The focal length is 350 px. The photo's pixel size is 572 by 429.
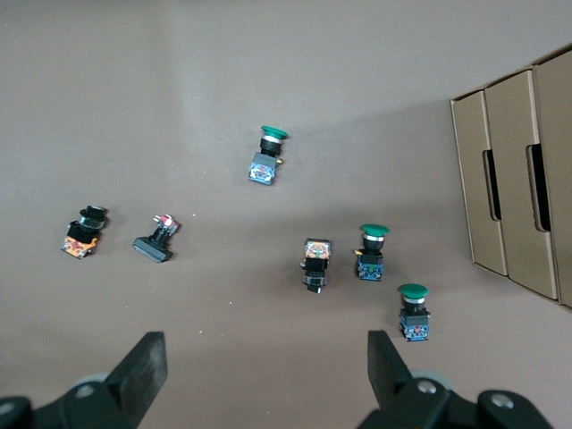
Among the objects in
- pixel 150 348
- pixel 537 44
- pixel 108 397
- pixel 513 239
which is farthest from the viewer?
pixel 537 44

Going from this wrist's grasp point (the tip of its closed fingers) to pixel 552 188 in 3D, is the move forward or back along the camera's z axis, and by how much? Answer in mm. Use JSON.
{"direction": "forward", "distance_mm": 164}

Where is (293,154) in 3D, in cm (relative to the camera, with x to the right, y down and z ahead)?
(0.8, -9.0, 50.8)

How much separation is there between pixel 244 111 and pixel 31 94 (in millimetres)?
316

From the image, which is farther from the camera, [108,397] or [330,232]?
[330,232]

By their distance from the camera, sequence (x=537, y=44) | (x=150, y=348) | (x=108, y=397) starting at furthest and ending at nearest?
(x=537, y=44)
(x=150, y=348)
(x=108, y=397)

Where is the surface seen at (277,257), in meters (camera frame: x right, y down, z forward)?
(-0.016, 0.064, 0.525)

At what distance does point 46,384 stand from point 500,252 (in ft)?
2.329

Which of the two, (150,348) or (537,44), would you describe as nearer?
(150,348)

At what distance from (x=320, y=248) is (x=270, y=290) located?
10.6cm

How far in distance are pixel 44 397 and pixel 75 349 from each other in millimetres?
99

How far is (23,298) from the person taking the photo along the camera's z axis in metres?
0.540

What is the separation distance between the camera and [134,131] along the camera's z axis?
0.509 m

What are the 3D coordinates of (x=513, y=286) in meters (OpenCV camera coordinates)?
(0.343, 0.108, 0.523)

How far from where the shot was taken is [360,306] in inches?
20.88

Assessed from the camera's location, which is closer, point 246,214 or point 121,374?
point 121,374

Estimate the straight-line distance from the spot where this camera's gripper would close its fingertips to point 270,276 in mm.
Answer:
366

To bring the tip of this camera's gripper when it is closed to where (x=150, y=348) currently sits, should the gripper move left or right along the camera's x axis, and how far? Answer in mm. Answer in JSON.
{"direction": "left", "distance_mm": 43}

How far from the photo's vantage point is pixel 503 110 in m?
0.380

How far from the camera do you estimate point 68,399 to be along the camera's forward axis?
101 millimetres

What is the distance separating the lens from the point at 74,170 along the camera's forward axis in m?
0.517

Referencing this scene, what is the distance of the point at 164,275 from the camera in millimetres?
531

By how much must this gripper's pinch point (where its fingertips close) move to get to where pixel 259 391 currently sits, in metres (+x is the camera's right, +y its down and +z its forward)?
(-0.035, 0.220, 0.385)

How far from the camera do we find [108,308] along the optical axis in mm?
539

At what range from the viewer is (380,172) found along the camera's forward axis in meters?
0.508

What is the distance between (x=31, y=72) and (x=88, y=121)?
0.105 meters

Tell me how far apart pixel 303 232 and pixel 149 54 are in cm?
34.2
